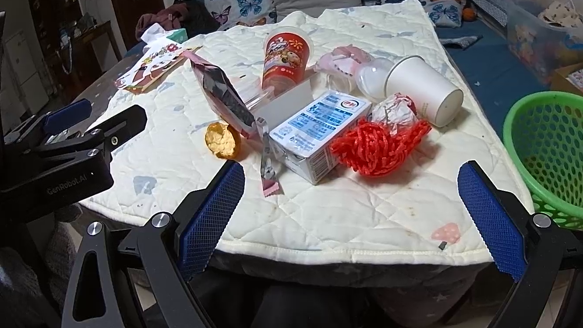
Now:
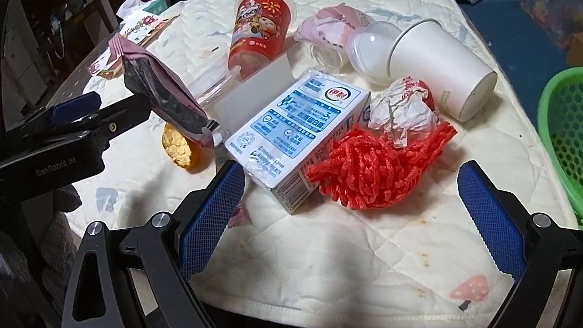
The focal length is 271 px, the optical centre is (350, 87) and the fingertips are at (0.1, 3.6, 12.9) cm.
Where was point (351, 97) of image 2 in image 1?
[359, 106]
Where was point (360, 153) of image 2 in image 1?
[366, 133]
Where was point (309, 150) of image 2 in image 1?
[332, 136]
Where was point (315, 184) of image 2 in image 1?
[335, 158]
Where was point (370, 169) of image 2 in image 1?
[373, 142]
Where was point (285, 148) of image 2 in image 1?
[315, 135]
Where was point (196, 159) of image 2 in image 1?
[238, 151]
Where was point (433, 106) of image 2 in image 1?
[416, 112]
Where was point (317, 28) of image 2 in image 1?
[333, 61]
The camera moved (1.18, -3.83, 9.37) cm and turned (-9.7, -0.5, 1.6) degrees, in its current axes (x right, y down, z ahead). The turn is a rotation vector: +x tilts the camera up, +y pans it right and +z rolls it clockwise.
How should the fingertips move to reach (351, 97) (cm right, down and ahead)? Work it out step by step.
Same point in image 1: (359, 106)
Lens distortion: small
Corrected for the turn = (359, 106) rotated by (9.7, 0.5, -1.6) degrees = (361, 60)
Disparity in y = 60 - 97 = -37 px
Pixels from centre = 60 - 87 = -27 px
Depth = (focal length × move down - pixels from centre × move ahead) / disparity = (271 × (-3.83) - (-27) × 9.37) / (-37) = (-1037.93 - (-252.99)) / (-37) = -784.94 / (-37) = 21.2 cm
Right of the camera = (x - centre x) × depth / focal length = (351 - 350) × 21.2 / 271 = 0.1 cm
Down from the camera = (y - centre y) × depth / focal length = (97 - 87) × 21.2 / 271 = 0.8 cm
From the fingertips = (right, down, depth) - fingertips = (0.1, 0.8, 21.2) - (0.1, 3.6, 12.9) = (0.0, -2.8, 8.3) cm
Between the fingers? no
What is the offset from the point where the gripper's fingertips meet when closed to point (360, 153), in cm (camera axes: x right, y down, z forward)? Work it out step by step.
Same point in image 1: (366, 133)
Lens distortion: small
Corrected for the turn = (366, 133) rotated by (9.7, 0.5, -1.6) degrees = (369, 86)
Disparity in y = 86 - 153 = -67 px
Pixels from centre = 86 - 87 = -1 px
Depth = (focal length × move down - pixels from centre × move ahead) / disparity = (271 × (-3.83) - (-1) × 9.37) / (-67) = (-1037.93 - (-9.37)) / (-67) = -1028.56 / (-67) = 15.4 cm
Right of the camera = (x - centre x) × depth / focal length = (360 - 350) × 15.4 / 271 = 0.6 cm
Down from the camera = (y - centre y) × depth / focal length = (153 - 87) × 15.4 / 271 = 3.8 cm
From the fingertips = (right, down, depth) - fingertips = (0.6, 3.8, 15.4) - (0.1, 3.6, 12.9) = (0.5, 0.2, 2.5) cm
Between the fingers? no
